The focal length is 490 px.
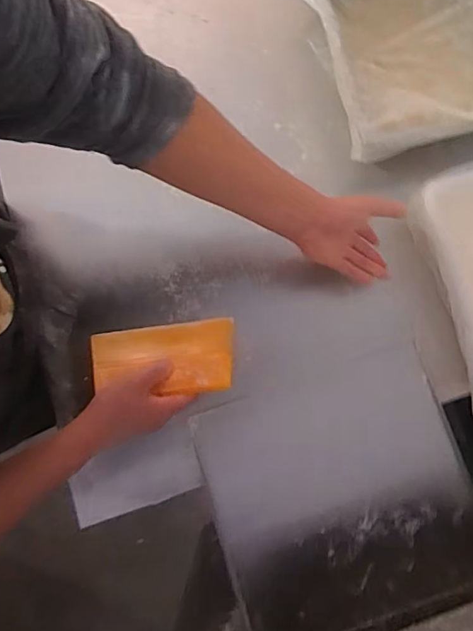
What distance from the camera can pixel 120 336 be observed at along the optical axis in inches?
27.51

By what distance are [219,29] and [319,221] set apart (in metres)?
0.458

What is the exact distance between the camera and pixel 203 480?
72.8cm

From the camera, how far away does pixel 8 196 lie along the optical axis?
2.460ft

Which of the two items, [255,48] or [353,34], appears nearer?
[353,34]

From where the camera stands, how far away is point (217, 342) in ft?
2.235

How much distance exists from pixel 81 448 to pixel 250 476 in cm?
74.6

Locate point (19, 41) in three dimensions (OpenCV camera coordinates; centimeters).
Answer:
(-12.5, -16.0, 27.6)

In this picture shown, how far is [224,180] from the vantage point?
1.677ft

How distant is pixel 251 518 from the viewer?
1094 millimetres

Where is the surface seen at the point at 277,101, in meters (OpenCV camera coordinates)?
(0.068, -0.353, 0.765)

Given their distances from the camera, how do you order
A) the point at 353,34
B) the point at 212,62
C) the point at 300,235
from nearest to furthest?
the point at 300,235
the point at 353,34
the point at 212,62

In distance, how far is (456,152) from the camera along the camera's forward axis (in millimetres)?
744

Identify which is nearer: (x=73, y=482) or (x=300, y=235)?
(x=300, y=235)

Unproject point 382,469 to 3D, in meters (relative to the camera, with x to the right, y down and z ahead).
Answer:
(0.337, 0.343, 1.143)

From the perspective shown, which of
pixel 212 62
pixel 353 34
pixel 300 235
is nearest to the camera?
pixel 300 235

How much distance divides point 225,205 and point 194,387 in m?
0.242

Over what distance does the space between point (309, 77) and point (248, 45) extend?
0.385ft

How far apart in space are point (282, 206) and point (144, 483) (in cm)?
45.3

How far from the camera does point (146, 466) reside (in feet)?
2.509

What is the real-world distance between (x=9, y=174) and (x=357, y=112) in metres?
0.523

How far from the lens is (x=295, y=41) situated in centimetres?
76.7

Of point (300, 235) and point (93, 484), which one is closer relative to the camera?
point (300, 235)
